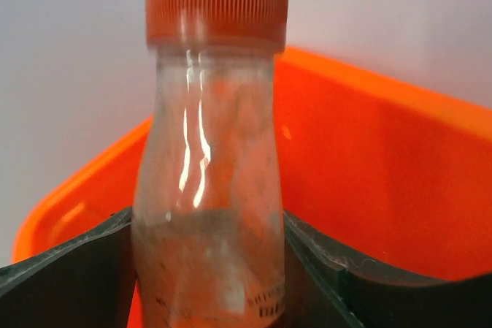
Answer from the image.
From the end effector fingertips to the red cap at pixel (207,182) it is 0.056 meters.
